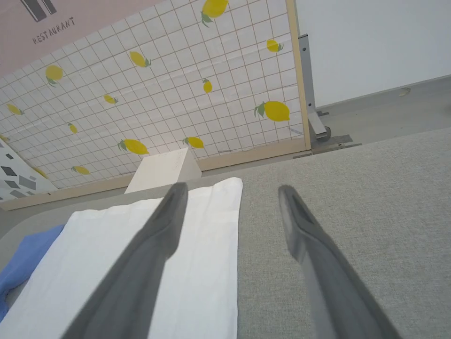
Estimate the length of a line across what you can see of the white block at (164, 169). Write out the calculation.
Real span ≈ 25.7 cm
Endpoints: (133, 176), (196, 162)
Span in pixels = √((196 − 133)² + (176 − 162)²) = 65 px
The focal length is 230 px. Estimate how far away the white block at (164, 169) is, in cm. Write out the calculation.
Depth = focal length × real span ÷ span in pixels = 230 × 25.7 ÷ 65 = 90.9 cm
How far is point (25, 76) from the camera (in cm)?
79.8
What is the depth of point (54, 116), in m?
0.91
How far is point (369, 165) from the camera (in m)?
0.31
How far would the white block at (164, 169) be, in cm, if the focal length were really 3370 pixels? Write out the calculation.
Depth = focal length × real span ÷ span in pixels = 3370 × 25.7 ÷ 65 = 1332.4 cm
